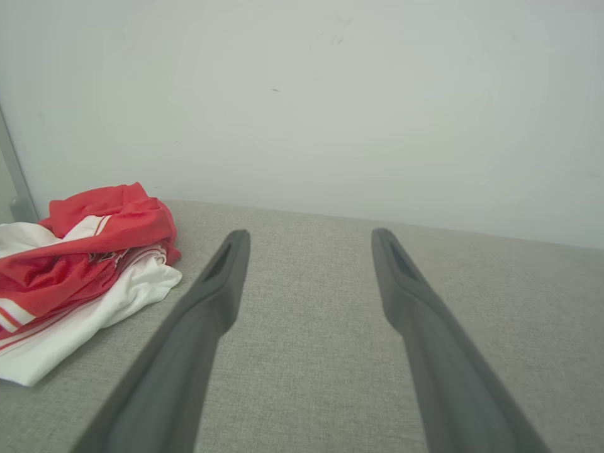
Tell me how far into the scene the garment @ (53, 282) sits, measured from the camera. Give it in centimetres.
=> roughly 25.0 centimetres
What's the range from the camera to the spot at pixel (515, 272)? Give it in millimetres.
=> roughly 364 millimetres
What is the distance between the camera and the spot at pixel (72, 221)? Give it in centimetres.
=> roughly 35.7 centimetres
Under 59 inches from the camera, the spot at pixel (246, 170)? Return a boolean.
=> true
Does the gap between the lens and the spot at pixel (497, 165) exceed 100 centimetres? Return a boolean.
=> false
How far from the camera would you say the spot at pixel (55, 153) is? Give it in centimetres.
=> roughly 71.9 centimetres
